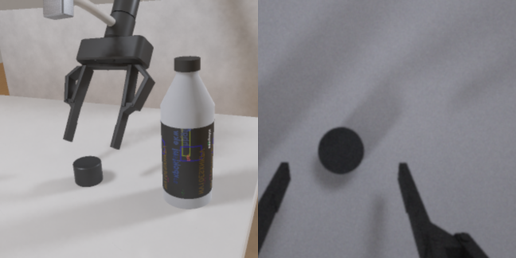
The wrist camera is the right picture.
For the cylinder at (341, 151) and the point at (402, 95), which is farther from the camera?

point at (402, 95)

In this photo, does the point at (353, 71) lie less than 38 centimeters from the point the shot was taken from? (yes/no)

Yes.

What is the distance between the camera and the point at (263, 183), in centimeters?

21.4

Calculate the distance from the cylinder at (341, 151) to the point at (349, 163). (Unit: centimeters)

1.3

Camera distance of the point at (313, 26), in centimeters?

24.1

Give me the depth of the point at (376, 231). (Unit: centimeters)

21.8

